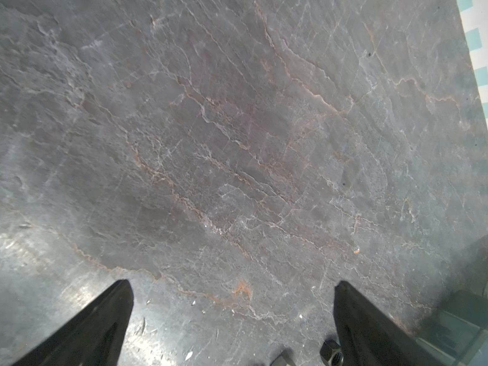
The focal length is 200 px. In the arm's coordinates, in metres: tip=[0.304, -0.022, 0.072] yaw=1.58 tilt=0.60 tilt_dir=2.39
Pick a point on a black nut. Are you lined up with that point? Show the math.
Black nut: pixel (331, 351)
Spot straight below the gripper: (194, 247)
Error right in the image ≈ 0.133 m
Error up in the image ≈ -0.116 m
Image right, in the arm's axes = (cos(yaw), sin(yaw)) = (cos(1.58), sin(1.58)) = (-0.009, 1.000)
Image up, in the arm's axes = (-sin(yaw), cos(yaw)) = (-1.000, -0.009)
Move = error right × image right + error up × image up = 0.133 × (-0.009, 1.000) + (-0.116) × (-1.000, -0.009) = (0.115, 0.134) m
Goal = tip + move = (0.304, -0.022) + (0.115, 0.134) = (0.419, 0.112) m
Length of the move = √(0.115² + 0.134²) = 0.177 m
Lined up (within 0.02 m)? 0.177 ≥ 0.02, so no
